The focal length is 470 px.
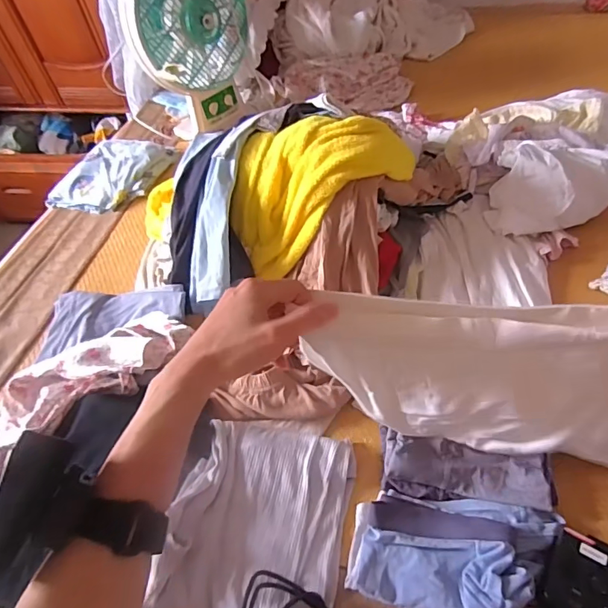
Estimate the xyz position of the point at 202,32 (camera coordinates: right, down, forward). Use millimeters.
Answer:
(-214, -585, 1031)

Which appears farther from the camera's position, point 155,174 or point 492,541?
point 155,174

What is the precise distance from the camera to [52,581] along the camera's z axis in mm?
255

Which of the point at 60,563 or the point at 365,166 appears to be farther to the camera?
the point at 365,166

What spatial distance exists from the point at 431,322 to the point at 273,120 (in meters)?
0.572

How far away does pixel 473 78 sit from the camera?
123.5 cm

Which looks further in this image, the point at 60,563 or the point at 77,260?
the point at 77,260

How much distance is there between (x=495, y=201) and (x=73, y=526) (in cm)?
79.1

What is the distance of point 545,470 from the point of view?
0.538 metres

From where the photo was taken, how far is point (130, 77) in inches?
50.77

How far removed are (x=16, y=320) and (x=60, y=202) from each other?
1.074 feet

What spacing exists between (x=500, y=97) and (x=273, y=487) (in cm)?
111.2

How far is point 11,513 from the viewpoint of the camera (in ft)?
0.842

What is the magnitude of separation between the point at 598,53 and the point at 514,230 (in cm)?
83.1

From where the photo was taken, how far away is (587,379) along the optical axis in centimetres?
36.1

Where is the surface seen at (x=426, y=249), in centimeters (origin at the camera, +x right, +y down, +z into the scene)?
(21.2, -9.3, 78.5)

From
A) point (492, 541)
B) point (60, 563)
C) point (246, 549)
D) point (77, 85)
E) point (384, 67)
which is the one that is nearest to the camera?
point (60, 563)

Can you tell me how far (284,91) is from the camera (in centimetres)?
125.4

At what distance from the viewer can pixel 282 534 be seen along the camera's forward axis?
21.18 inches

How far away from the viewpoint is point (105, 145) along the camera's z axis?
1.169m

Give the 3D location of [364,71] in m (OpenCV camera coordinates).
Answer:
(0.166, -0.616, 1.230)

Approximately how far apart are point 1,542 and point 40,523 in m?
0.018

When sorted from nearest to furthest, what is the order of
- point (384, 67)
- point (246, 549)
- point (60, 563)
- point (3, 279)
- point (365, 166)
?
point (60, 563) < point (246, 549) < point (365, 166) < point (3, 279) < point (384, 67)
